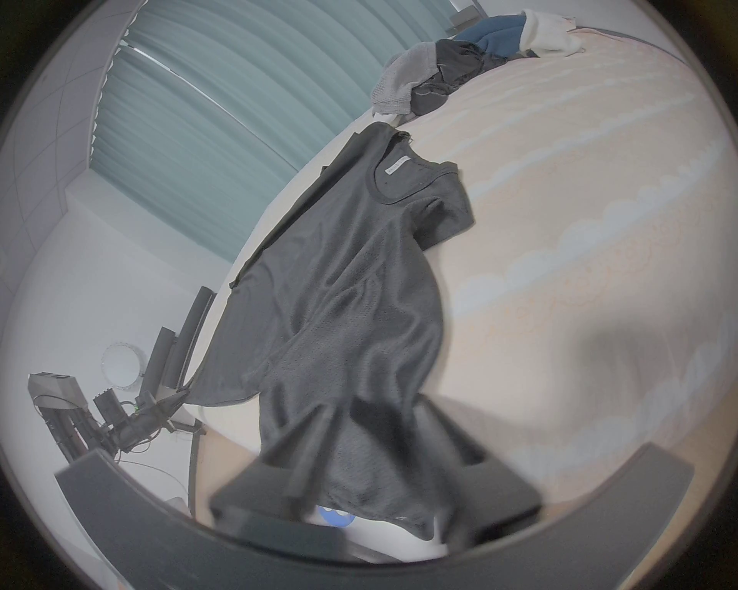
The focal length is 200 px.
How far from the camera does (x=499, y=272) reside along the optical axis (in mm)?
87

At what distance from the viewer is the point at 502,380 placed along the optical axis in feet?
0.216

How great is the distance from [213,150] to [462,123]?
6.592 feet

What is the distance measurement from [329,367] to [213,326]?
0.673m

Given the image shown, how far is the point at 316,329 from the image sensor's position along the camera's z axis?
6.51 inches

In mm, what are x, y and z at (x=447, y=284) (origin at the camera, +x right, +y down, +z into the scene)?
(43, -6, 104)

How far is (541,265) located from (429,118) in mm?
314

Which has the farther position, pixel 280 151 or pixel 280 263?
pixel 280 151

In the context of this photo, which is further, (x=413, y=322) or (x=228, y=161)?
(x=228, y=161)

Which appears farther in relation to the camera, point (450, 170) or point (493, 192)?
point (450, 170)

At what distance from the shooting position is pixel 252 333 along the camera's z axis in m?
0.271

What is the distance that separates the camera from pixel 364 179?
0.800 feet

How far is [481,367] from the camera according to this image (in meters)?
0.074

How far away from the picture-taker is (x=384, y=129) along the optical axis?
0.272 metres

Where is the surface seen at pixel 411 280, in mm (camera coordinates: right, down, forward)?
(26, -9, 118)

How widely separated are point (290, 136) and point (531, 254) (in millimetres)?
1766

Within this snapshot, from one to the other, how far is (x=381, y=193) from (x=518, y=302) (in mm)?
174

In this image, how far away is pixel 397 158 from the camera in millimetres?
223

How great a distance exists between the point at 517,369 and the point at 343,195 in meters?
0.276

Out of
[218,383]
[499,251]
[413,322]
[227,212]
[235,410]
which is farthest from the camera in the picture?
[227,212]

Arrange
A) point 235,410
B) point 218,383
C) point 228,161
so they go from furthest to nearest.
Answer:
1. point 228,161
2. point 218,383
3. point 235,410

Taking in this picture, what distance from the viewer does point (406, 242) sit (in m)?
0.131

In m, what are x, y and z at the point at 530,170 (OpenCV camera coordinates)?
(0.107, -0.083, 0.095)
